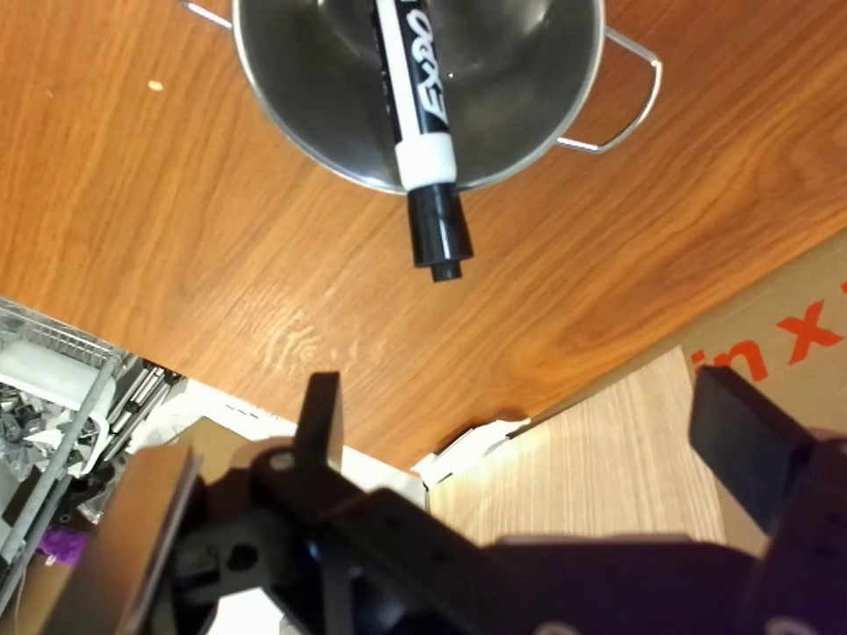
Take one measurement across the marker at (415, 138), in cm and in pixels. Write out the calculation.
Physical span ~ 1.6 cm
Endpoints: (395, 142), (449, 133)
Span in the image = sqrt((449 - 395)**2 + (142 - 133)**2) = 55 px
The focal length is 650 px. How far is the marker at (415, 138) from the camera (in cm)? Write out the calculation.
Depth = focal length * physical span / span in the image = 650 * 1.6 / 55 = 18.9 cm
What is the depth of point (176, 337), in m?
0.387
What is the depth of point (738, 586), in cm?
8.7
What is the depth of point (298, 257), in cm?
32.6
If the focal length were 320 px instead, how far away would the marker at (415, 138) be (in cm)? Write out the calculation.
Depth = focal length * physical span / span in the image = 320 * 1.6 / 55 = 9.3 cm
